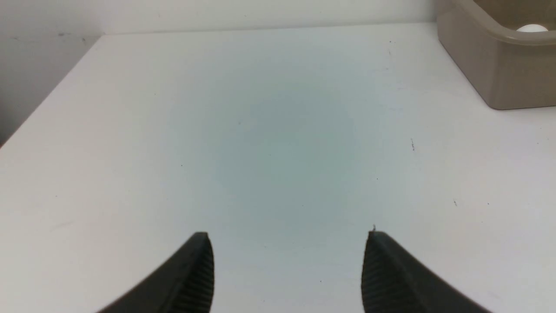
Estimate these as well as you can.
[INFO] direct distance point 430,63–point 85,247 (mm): 402
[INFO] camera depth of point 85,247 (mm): 281
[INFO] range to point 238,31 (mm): 548
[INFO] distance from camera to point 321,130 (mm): 373
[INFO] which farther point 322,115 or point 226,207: point 322,115
